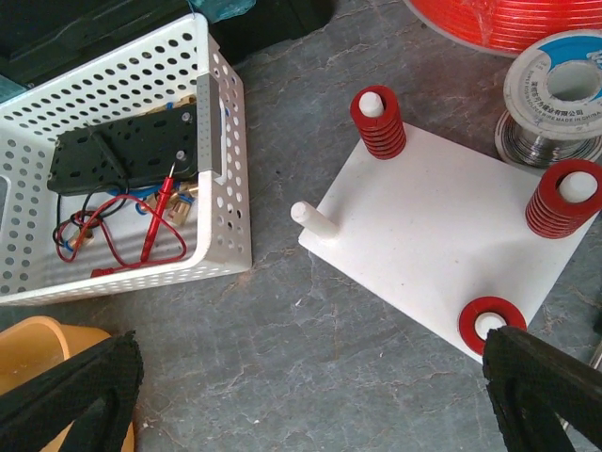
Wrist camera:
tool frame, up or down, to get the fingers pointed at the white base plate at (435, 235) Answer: down
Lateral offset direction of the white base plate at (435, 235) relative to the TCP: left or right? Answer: right
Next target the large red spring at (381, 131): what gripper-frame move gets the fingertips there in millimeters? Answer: right 49 millimeters / up 20 millimeters / forward 166 millimeters
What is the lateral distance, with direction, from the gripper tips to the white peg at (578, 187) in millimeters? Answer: right 131 millimeters
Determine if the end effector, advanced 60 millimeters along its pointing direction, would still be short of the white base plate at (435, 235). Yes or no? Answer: yes
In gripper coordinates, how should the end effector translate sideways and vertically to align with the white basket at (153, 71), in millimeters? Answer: left 140 millimeters / up 48 millimeters
